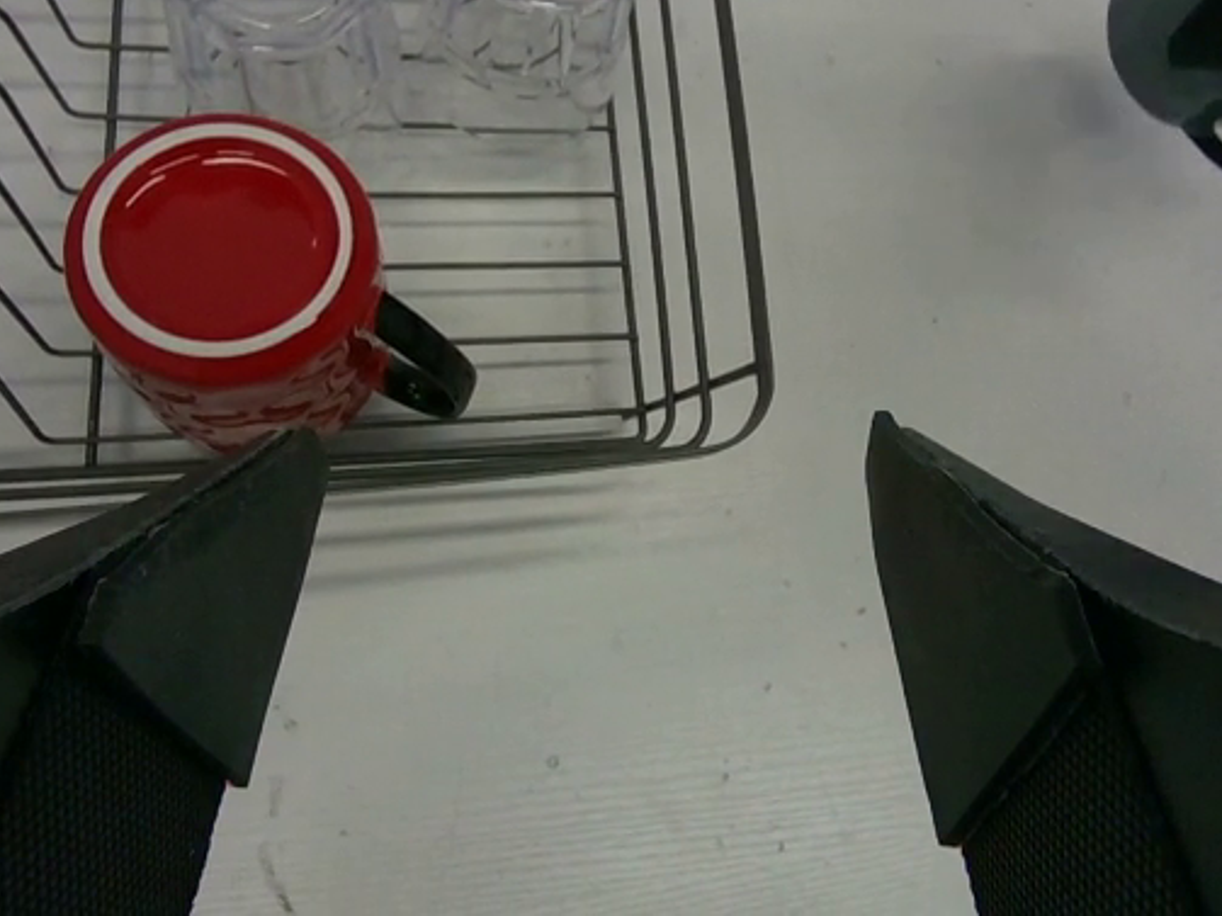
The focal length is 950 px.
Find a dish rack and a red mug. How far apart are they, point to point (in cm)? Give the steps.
Dish rack: pixel (591, 261), depth ≈ 39.3 cm
Red mug: pixel (224, 278), depth ≈ 25.2 cm
Offset across the image ≈ 9.3 cm
Depth offset = 39.3 − 25.2 = 14.1 cm
Total distance = √(offset across the image² + depth offset²) = √(9.3² + 14.1²) = 16.9 cm
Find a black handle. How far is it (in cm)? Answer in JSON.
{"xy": [431, 375], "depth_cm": 29.4}
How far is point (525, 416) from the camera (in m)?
0.37
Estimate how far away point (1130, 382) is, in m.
0.44
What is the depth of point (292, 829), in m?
0.31
